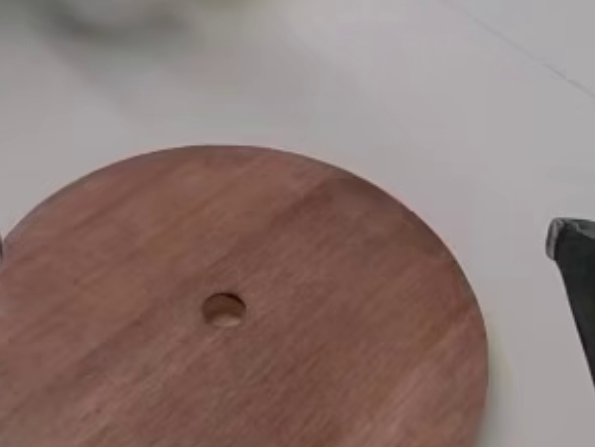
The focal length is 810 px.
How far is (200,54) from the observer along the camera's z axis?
345 millimetres

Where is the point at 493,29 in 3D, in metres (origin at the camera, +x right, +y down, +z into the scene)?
(0.089, -0.089, 0.383)

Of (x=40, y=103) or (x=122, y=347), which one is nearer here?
(x=122, y=347)

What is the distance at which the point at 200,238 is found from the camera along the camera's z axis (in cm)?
24.8

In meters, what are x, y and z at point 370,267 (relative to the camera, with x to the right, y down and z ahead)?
(0.021, 0.013, 0.245)

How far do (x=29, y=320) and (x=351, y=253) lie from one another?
0.315 ft

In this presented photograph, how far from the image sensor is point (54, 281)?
230 mm

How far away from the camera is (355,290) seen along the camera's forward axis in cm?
23.8

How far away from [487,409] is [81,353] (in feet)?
0.36

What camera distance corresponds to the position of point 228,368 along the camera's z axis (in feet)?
0.71

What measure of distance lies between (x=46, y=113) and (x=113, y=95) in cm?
2.8

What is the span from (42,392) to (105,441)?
2.2 cm

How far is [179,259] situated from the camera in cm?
24.1

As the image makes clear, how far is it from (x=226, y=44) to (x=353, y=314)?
16.5cm

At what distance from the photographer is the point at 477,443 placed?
22.4 cm

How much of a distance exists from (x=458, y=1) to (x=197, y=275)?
0.23 metres

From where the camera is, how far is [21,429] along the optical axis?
19.7 centimetres

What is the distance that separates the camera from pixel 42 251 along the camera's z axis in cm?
23.8

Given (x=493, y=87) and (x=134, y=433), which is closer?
(x=134, y=433)

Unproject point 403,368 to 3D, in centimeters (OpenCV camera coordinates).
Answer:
(2.7, 3.8, 22.2)
